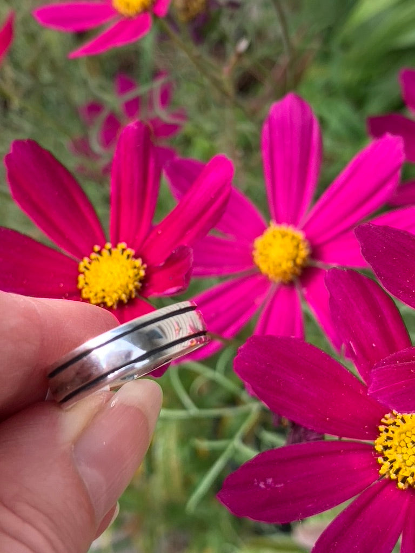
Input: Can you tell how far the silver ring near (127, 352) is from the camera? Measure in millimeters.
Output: 117 millimeters
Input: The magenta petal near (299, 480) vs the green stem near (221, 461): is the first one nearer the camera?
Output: yes
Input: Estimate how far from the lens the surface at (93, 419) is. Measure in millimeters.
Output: 133 millimeters
